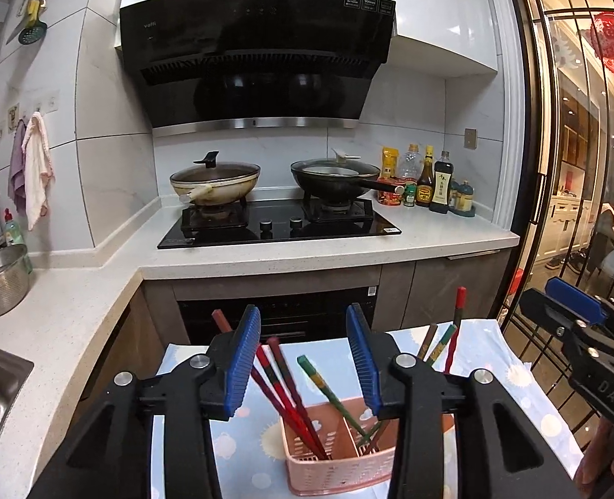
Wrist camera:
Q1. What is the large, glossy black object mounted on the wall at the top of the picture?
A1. It is a range hood.

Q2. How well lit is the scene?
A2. Brightly and fairly evenly lit.

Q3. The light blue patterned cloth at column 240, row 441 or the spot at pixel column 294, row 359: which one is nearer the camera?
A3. It's the light blue patterned cloth at column 240, row 441.

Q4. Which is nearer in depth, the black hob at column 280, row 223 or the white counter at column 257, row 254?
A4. That would be the white counter.

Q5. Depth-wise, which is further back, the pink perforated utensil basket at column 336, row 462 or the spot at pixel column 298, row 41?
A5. Farther: the spot at pixel column 298, row 41

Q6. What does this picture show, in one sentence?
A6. A gripper is held over a pink holder of coloured sticks on a patterned cloth, in a kitchen with pans on a stove.

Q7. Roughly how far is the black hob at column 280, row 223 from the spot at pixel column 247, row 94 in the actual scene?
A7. They're about 521 millimetres apart.

